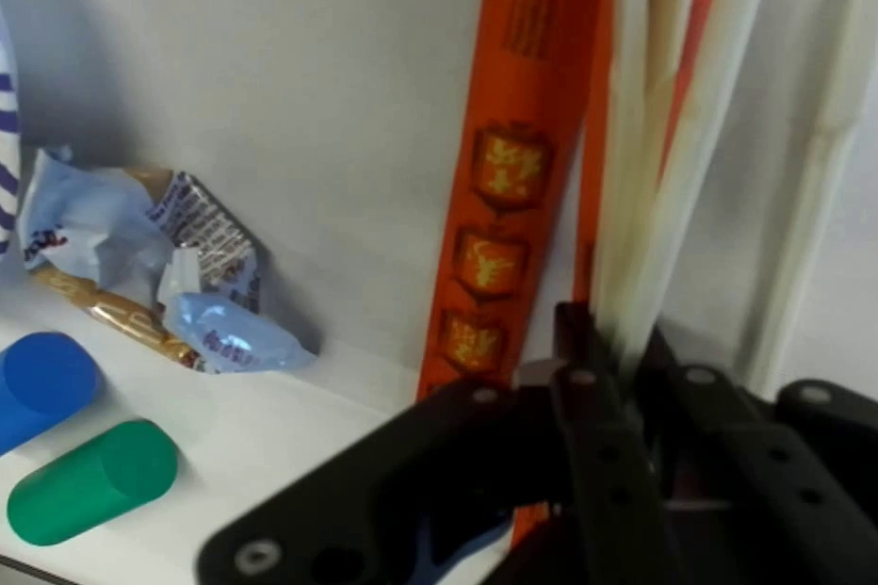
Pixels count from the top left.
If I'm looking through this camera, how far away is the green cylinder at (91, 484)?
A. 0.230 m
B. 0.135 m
A
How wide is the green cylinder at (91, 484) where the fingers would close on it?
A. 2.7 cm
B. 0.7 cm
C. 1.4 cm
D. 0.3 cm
A
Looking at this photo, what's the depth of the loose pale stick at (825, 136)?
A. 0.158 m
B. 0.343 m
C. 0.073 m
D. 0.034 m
A
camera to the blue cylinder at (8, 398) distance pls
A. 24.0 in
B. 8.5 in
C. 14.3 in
B
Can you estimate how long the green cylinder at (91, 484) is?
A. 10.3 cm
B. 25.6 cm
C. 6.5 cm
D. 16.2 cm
C
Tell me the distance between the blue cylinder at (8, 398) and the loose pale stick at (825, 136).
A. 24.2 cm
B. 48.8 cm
A
